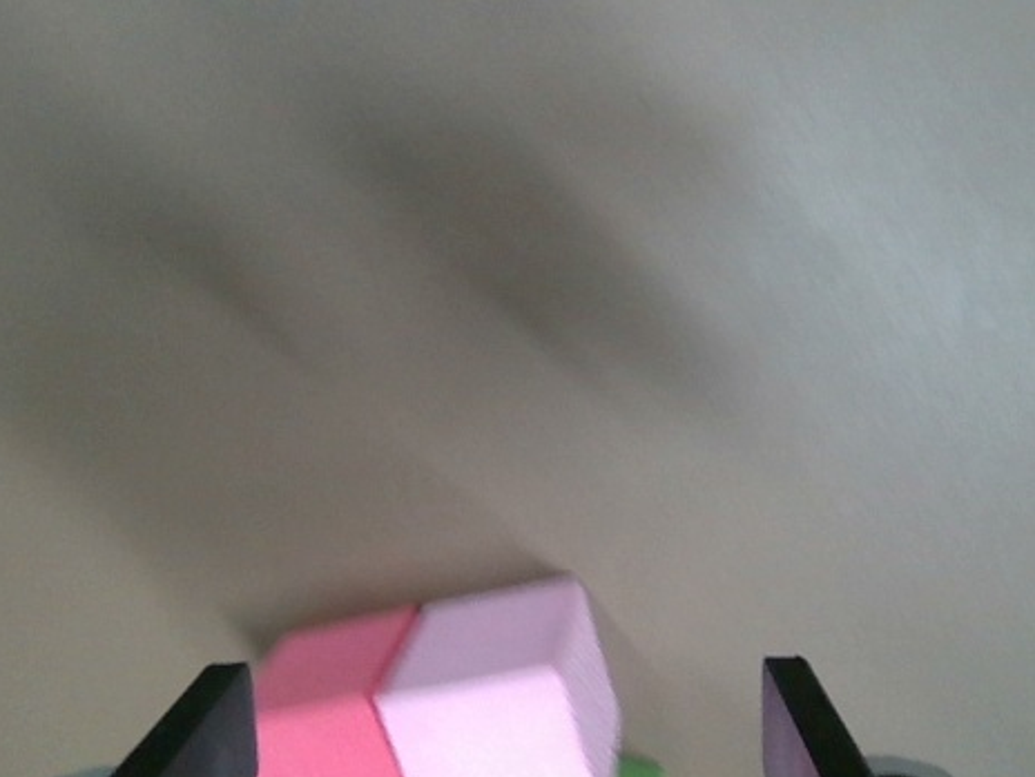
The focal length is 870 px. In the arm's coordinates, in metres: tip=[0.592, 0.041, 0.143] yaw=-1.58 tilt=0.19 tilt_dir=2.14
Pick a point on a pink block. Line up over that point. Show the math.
Pink block: at (496, 702)
Going straight down, the gripper lands at: (600, 437)
Error right in the image: about -0.026 m
Error up in the image: about -0.070 m
Image right, in the arm's axes = (cos(yaw), sin(yaw)) = (cos(-1.58), sin(-1.58)) = (-0.009, -1.000)
Image up, in the arm's axes = (-sin(yaw), cos(yaw)) = (1.000, -0.009)
Move = error right * image right + error up * image up = -0.026 * (-0.009, -1.000) + (-0.070) * (1.000, -0.009) = (-0.070, 0.027) m
Target = tip + move = (0.592, 0.041) + (-0.070, 0.027) = (0.522, 0.068) m
Distance to move = sqrt((-0.070)^2 + 0.027^2) = 0.075 m
Lined up already (within 0.02 m)? 0.075 >= 0.02, so no
